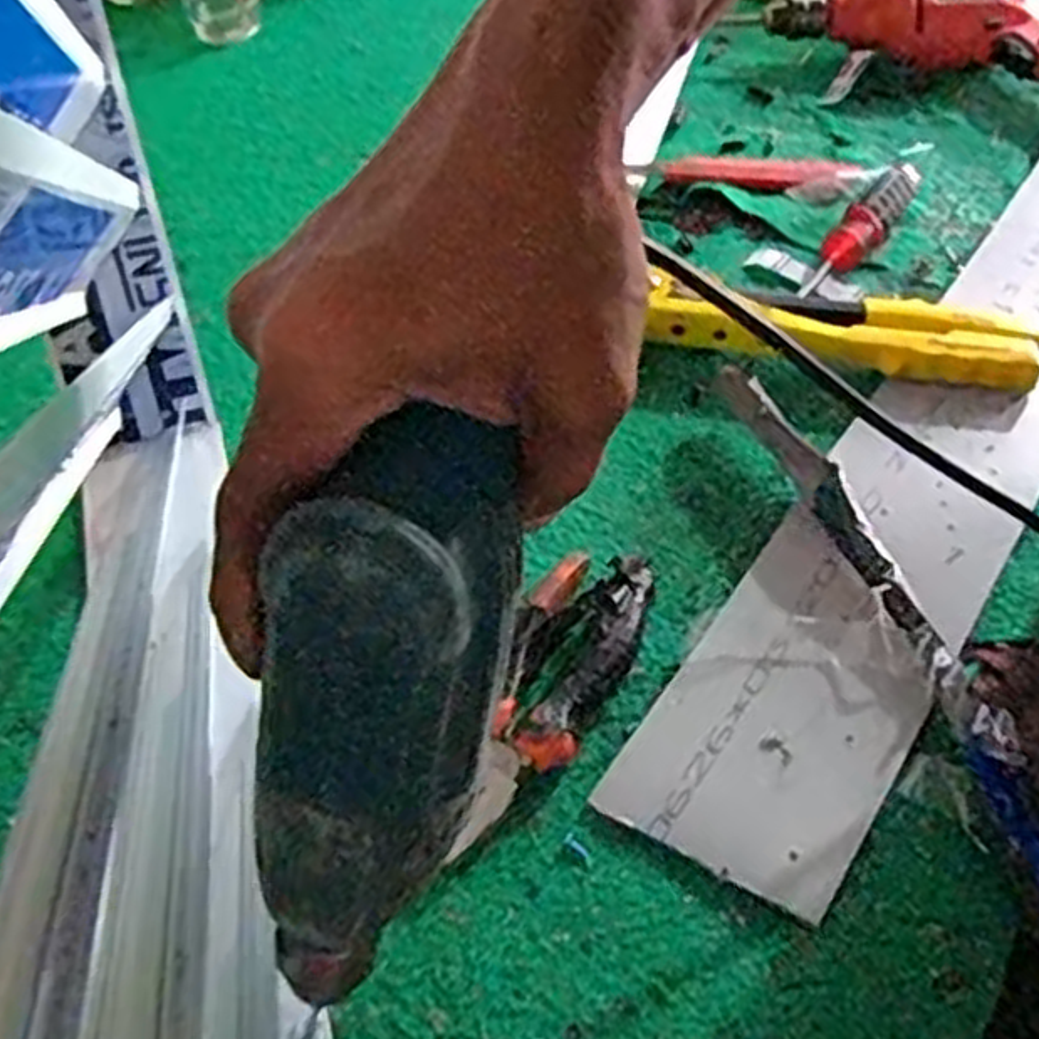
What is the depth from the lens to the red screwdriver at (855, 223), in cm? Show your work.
Edges: (906, 161), (805, 297)
Actual size parallel to the image plane ≈ 10.8 cm
Apparent size = √((906 − 805)² + (297 − 161)²) = 169 px
Focal length ≈ 1120 px
Depth = focal length × actual size ÷ apparent size = 1120 × 10.8 ÷ 169 = 71.6 cm
